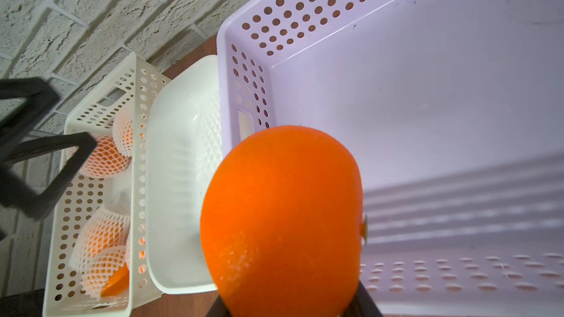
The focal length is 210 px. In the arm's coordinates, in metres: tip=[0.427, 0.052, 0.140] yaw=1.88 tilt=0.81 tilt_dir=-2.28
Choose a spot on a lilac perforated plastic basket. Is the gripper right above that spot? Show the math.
Lilac perforated plastic basket: at (250, 37)
Spot straight below the gripper: (358, 240)
Error right in the image ≈ -0.098 m
Error up in the image ≈ 0.203 m
Image right, in the arm's axes = (cos(yaw), sin(yaw)) = (cos(1.88), sin(1.88)) = (-0.304, 0.953)
Image up, in the arm's axes = (-sin(yaw), cos(yaw)) = (-0.953, -0.304)
Move = error right * image right + error up * image up = -0.098 * (-0.304, 0.953) + 0.203 * (-0.953, -0.304) = (-0.164, -0.155) m
Target = tip + move = (0.427, 0.052) + (-0.164, -0.155) = (0.263, -0.103) m
Length of the move = sqrt((-0.164)^2 + (-0.155)^2) = 0.226 m
Lined up (within 0.02 m)? 0.226 >= 0.02, so no
